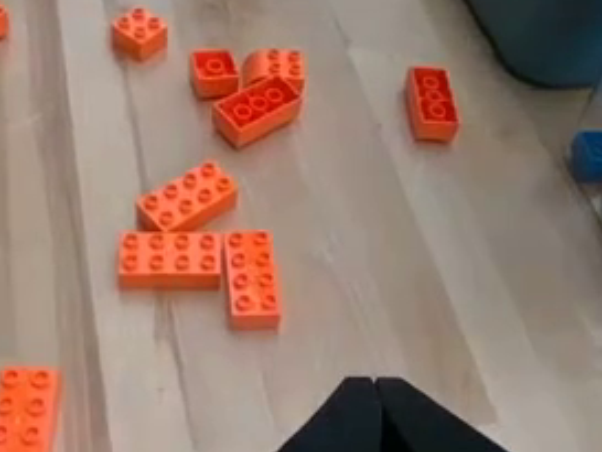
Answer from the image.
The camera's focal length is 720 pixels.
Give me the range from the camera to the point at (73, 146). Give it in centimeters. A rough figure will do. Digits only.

52

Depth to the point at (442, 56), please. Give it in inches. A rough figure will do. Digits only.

26

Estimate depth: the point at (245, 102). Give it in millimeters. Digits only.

548

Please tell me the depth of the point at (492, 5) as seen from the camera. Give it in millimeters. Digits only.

646

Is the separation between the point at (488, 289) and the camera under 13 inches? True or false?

False

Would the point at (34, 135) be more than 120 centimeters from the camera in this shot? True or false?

False

